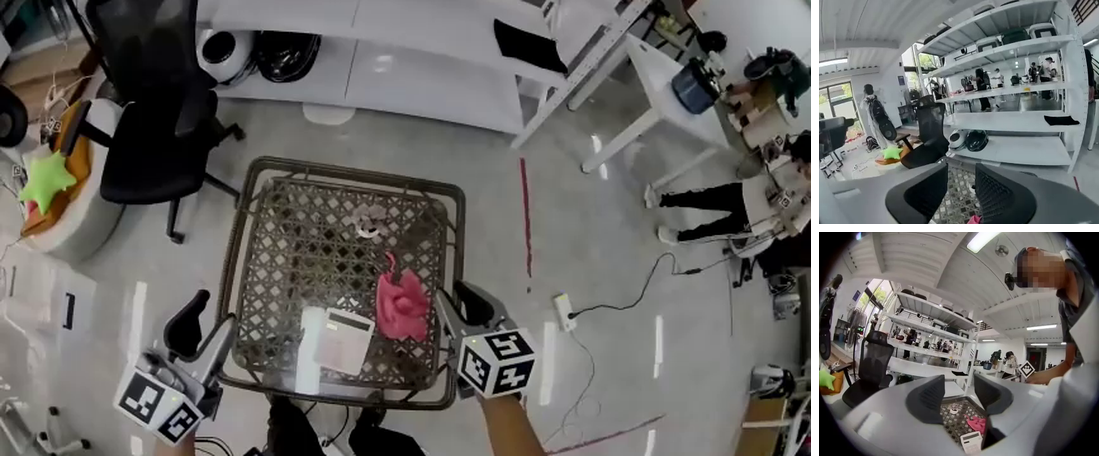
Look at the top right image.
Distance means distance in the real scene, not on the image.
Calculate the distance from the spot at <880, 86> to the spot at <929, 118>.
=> 3.57m
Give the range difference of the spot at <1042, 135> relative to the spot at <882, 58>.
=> -1.50m
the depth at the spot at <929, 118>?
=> 1.35m
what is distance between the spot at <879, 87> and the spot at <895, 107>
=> 1.01m
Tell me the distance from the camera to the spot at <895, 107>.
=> 3.79m
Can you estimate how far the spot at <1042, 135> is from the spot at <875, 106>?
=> 2.98m
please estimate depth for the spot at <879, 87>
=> 3.34m
